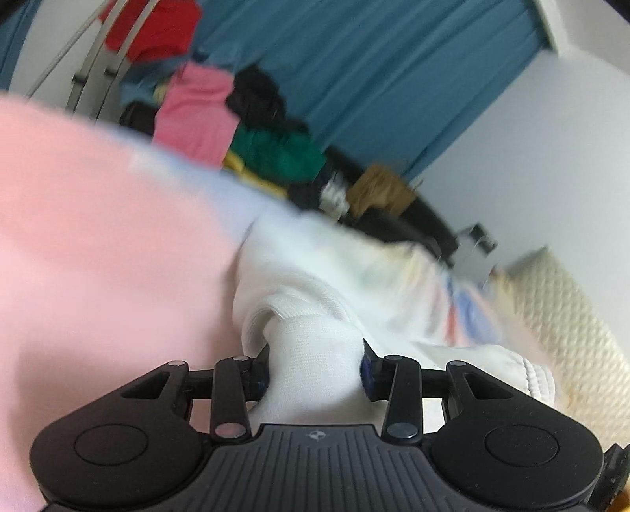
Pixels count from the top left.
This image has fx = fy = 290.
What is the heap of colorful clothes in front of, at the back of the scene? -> a blue curtain
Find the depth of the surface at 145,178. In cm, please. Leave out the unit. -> 27.2
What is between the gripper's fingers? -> bunched white fabric
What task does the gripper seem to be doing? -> handling laundry on a bed
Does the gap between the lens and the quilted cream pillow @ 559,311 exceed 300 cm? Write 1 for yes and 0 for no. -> 0
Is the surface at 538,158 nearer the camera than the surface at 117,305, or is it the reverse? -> surface at 117,305
